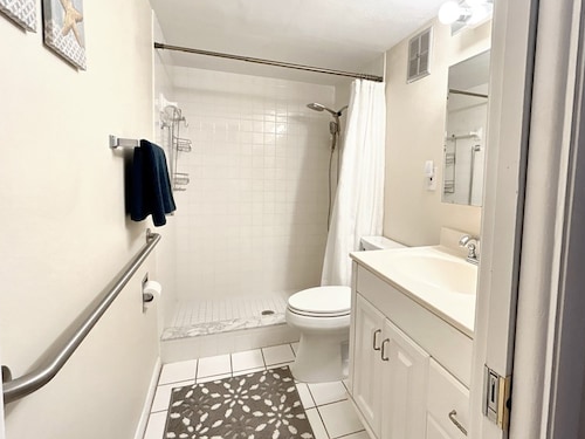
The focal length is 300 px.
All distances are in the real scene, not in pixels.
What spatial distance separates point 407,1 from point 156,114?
1530 millimetres

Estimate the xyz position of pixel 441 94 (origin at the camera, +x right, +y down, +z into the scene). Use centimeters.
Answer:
(83, -70, 151)

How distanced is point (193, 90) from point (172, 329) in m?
1.83

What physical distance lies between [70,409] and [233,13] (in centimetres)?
180

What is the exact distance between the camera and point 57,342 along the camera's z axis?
30.3 inches

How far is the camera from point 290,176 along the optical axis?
2745 millimetres

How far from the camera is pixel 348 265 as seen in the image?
2094mm

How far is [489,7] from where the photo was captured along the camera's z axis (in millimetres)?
1145

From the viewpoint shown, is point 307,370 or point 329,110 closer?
point 307,370

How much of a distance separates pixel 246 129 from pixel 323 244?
1296 mm

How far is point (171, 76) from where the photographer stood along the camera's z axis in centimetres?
231

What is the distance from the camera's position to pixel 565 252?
0.34m

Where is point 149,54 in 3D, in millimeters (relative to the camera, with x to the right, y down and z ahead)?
(-756, -890, 1588)

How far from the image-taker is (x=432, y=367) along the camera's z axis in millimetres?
912

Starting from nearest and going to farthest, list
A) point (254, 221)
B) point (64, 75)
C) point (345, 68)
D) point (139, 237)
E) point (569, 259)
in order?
point (569, 259)
point (64, 75)
point (139, 237)
point (345, 68)
point (254, 221)

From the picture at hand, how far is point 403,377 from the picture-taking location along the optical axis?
1.07 m

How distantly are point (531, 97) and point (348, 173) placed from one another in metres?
1.70

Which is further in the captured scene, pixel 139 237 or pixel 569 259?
pixel 139 237

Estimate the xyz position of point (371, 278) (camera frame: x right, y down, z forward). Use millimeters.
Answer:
(346, 245, 1263)

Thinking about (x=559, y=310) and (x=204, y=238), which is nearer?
(x=559, y=310)

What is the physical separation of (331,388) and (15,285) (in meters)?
1.61

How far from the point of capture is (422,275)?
4.30 feet

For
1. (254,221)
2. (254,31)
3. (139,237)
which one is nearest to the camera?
(139,237)
